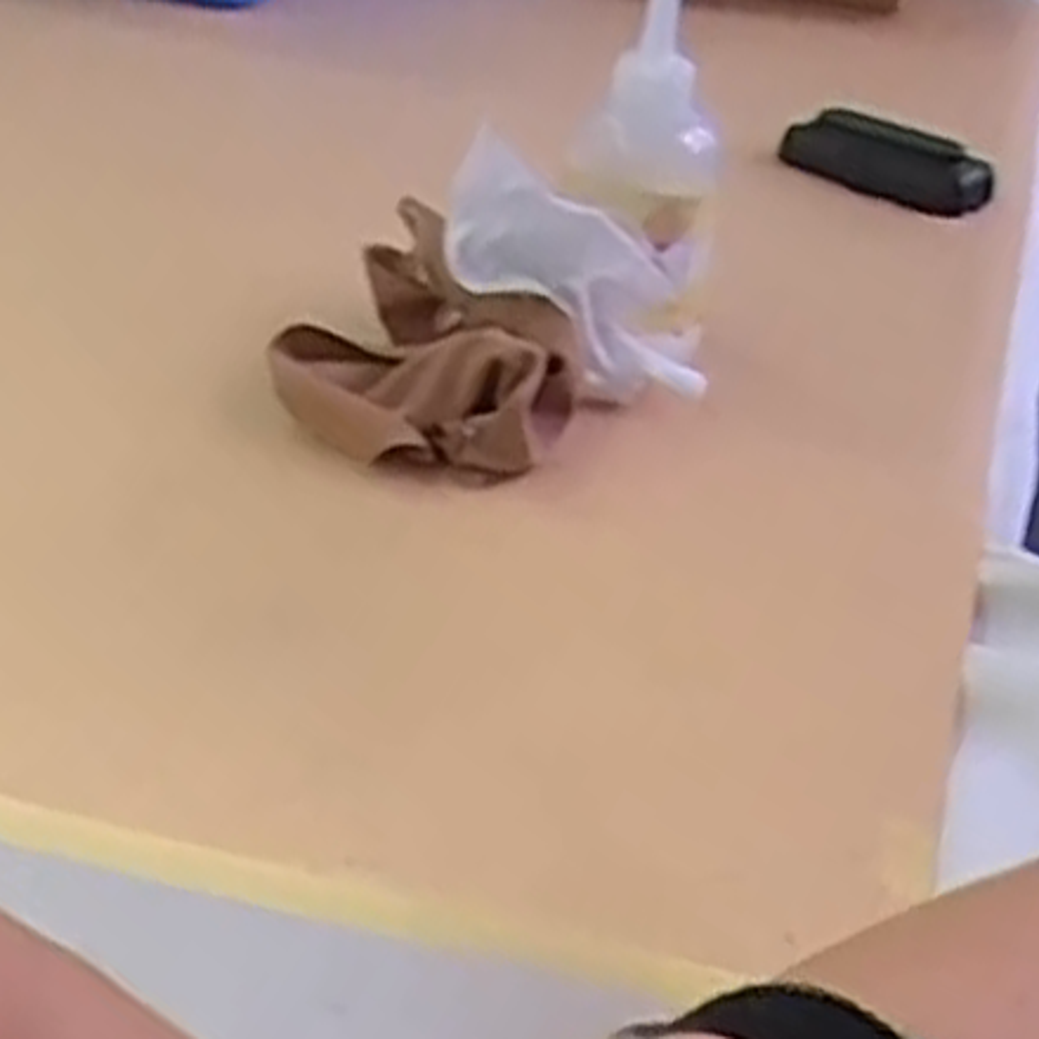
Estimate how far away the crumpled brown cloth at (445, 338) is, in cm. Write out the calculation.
Opposite edges: (362, 248), (571, 415)
Real size ≈ 9.4 cm
Apparent size = √((571 - 362)² + (415 - 248)²) = 268 px
Focal length ≈ 1630 px
Depth = focal length × real size / apparent size = 1630 × 9.4 / 268 = 57.2 cm
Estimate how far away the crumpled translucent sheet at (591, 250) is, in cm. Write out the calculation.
Opposite edges: (443, 234), (706, 385)
Real size ≈ 11.0 cm
Apparent size = √((706 - 443)² + (385 - 234)²) = 303 px
Depth = focal length × real size / apparent size = 1630 × 11.0 / 303 = 59.2 cm
